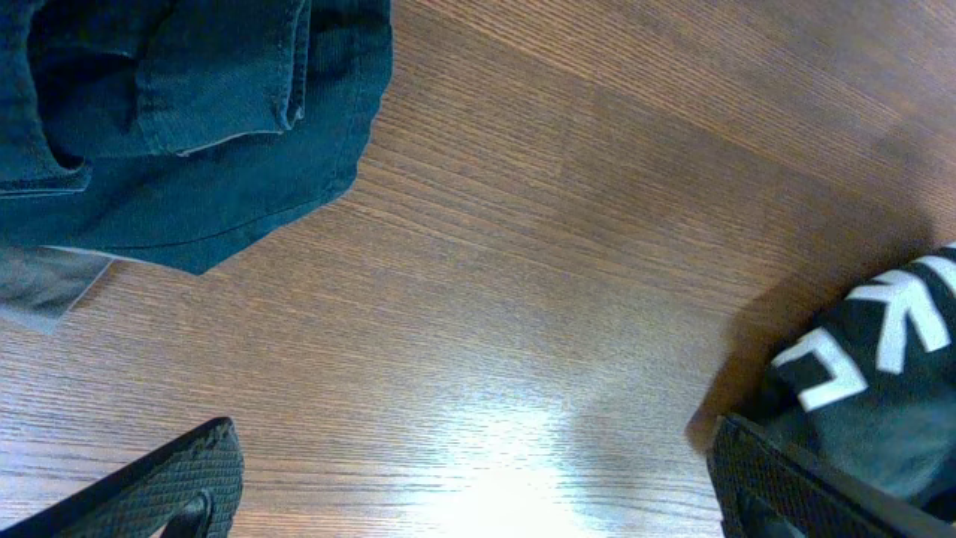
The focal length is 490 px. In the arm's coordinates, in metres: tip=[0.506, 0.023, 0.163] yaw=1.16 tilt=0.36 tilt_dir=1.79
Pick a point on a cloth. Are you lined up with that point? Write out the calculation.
Cloth: at (855, 401)
Where the gripper would land: (383, 258)
Gap right in the image: about 0.277 m
Gap up in the image: about -0.094 m
Image right, in the arm's axes = (cos(yaw), sin(yaw)) = (cos(1.16), sin(1.16)) = (0.399, 0.917)
Image up, in the arm's axes = (-sin(yaw), cos(yaw)) = (-0.917, 0.399)
Move = gap right * image right + gap up * image up = 0.277 * (0.399, 0.917) + (-0.094) * (-0.917, 0.399) = (0.197, 0.217) m
Goal = tip + move = (0.506, 0.023) + (0.197, 0.217) = (0.703, 0.240) m
Distance to move = sqrt(0.197^2 + 0.217^2) = 0.293 m
Lined up (within 0.02 m)? 0.293 >= 0.02, so no
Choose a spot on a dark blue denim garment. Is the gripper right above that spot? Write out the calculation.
Dark blue denim garment: at (206, 103)
Where the gripper would land: (383, 258)
Gap right in the image: about -0.053 m
Gap up in the image: about 0.066 m
Image right, in the arm's axes = (cos(yaw), sin(yaw)) = (cos(1.16), sin(1.16)) = (0.399, 0.917)
Image up, in the arm's axes = (-sin(yaw), cos(yaw)) = (-0.917, 0.399)
Move = gap right * image right + gap up * image up = -0.053 * (0.399, 0.917) + 0.066 * (-0.917, 0.399) = (-0.082, -0.022) m
Goal = tip + move = (0.506, 0.023) + (-0.082, -0.022) = (0.424, 0.001) m
Distance to move = sqrt((-0.082)^2 + (-0.022)^2) = 0.085 m
Lined up (within 0.02 m)? 0.085 >= 0.02, so no
